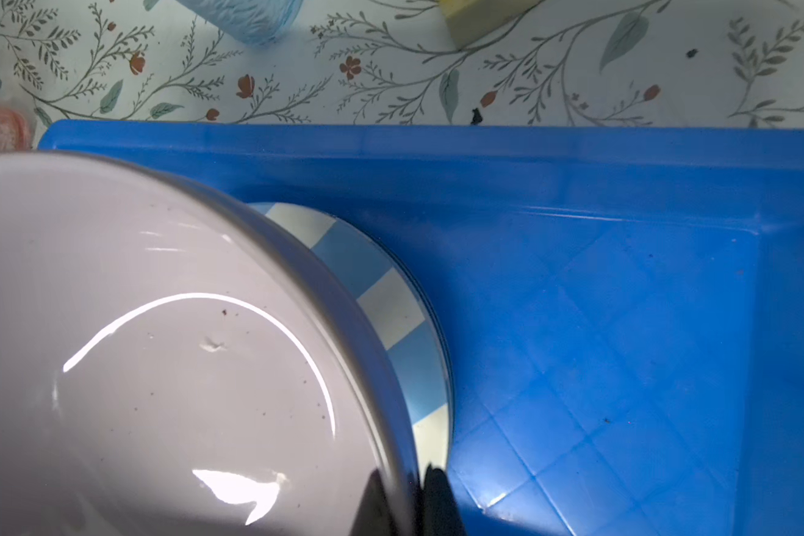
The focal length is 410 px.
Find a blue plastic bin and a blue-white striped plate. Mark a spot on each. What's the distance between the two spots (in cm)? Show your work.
Blue plastic bin: pixel (721, 309), depth ≈ 19.8 cm
Blue-white striped plate: pixel (372, 276), depth ≈ 20.6 cm
Gap across the image ≈ 17.0 cm
Depth gap = 20.6 − 19.8 = 0.8 cm
Distance = √(gap across the image² + depth gap²) = √(17.0² + 0.8²) = 17.0 cm
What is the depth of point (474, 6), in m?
0.222
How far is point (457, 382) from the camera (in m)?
0.235
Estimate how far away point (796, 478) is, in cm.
16.1
